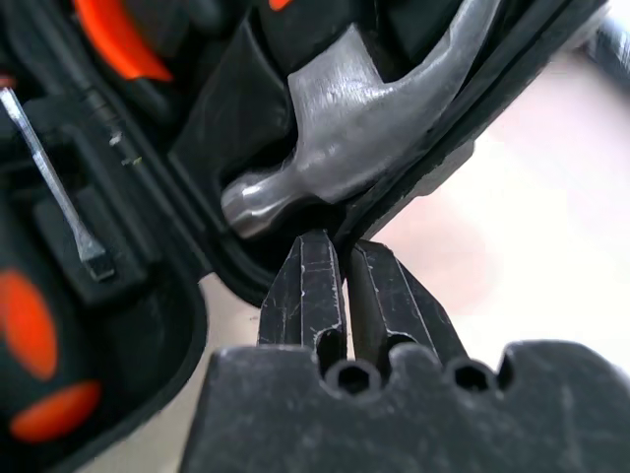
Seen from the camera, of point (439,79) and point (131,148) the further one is point (131,148).
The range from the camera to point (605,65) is 318 mm.
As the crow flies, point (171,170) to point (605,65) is 362 mm.
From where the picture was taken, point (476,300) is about 179 mm away.
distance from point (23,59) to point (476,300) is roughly 218 mm
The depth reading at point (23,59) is 152 mm.
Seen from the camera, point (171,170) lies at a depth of 146 mm.
